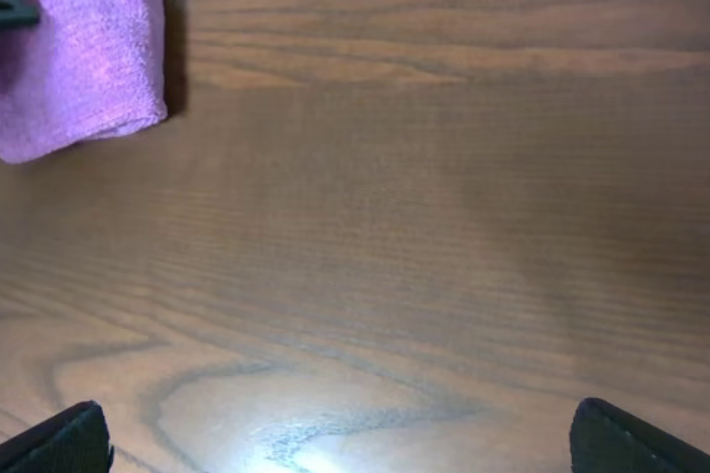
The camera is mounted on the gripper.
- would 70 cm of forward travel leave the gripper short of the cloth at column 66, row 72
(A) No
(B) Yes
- (A)
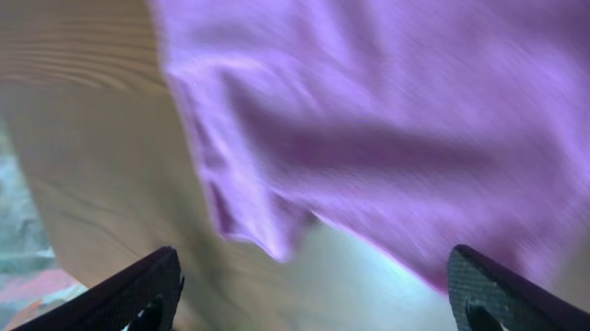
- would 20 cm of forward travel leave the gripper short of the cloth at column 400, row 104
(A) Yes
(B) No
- (B)
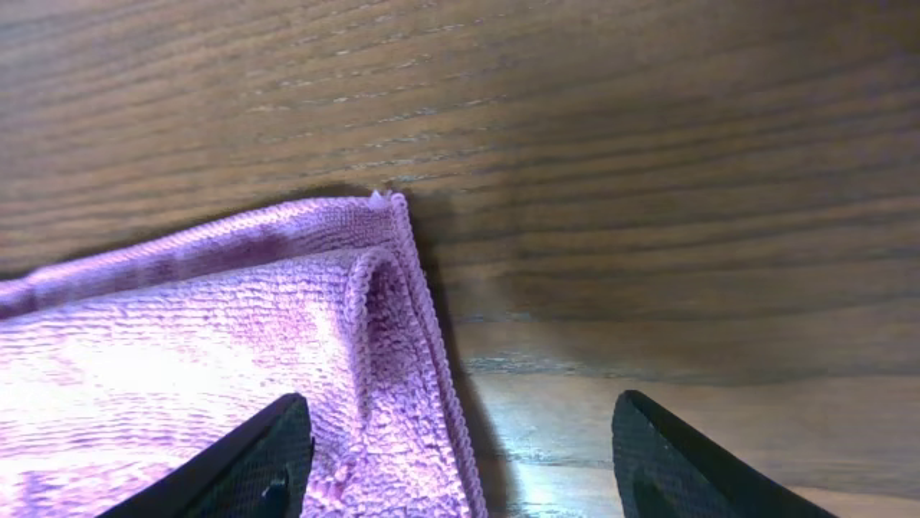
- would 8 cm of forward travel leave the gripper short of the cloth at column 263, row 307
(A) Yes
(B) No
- (B)
